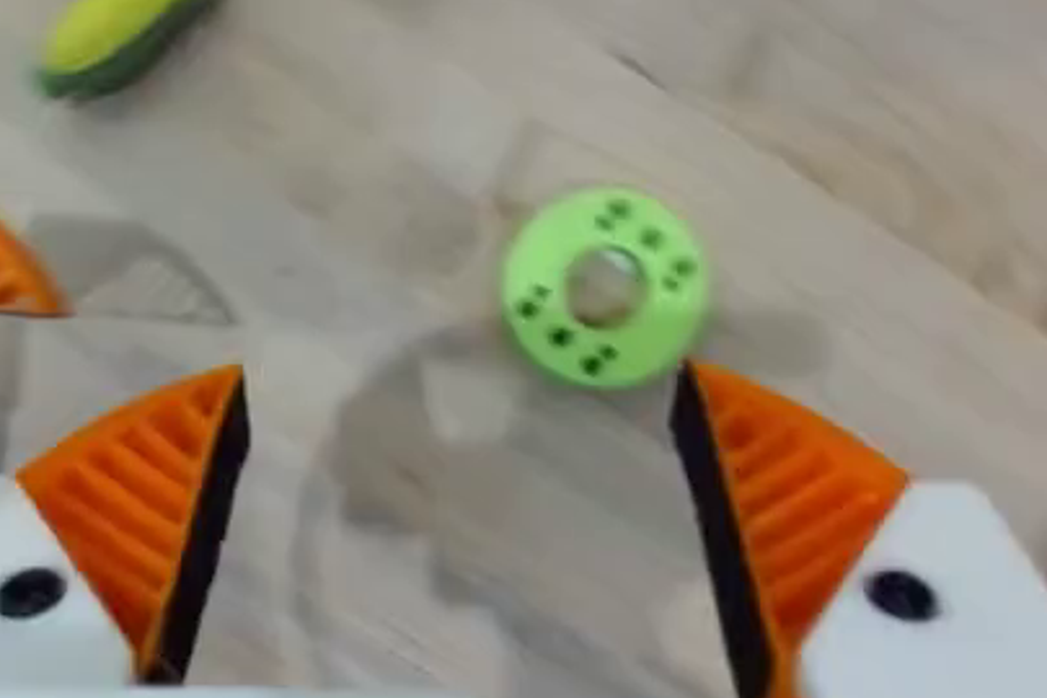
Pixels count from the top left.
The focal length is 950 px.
(1) Does the green disc seen at x=606, y=285 measure less than 6.8 centimetres from side to side? Yes or no?
Solution: No.
(2) Along the viewing direction, how far away is the vegetable seen at x=127, y=19 in cm?
Solution: 40.3 centimetres.
(3) Give me the direct distance from the vegetable seen at x=127, y=19 to the green disc seen at x=606, y=285. In cm, please.
Solution: 23.8 centimetres.
(4) Tell me the distance between the camera and the green disc seen at x=606, y=285. In cm, please.
Solution: 42.7 centimetres.
